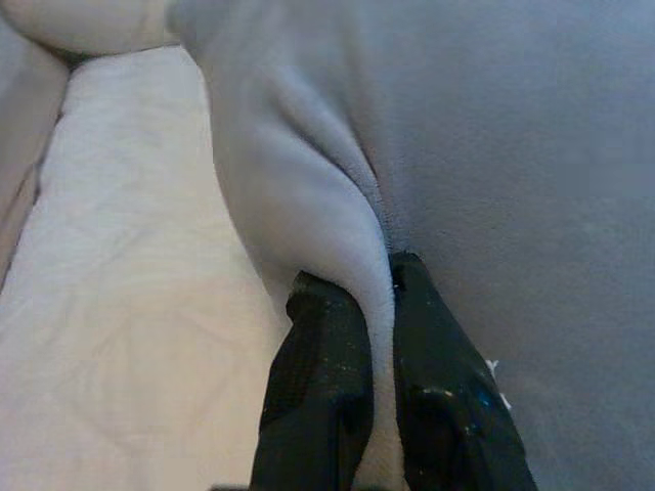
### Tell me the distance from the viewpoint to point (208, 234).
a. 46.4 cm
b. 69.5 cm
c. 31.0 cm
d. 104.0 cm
a

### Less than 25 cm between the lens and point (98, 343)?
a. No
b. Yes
a

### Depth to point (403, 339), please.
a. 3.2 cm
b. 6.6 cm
b

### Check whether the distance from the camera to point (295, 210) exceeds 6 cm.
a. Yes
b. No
a

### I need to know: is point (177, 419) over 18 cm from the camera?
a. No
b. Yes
b

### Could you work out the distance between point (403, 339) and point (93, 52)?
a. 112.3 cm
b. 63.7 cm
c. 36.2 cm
a

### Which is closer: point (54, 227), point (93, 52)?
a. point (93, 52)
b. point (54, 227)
b

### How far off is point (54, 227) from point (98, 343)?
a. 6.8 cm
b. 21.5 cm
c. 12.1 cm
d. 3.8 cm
b

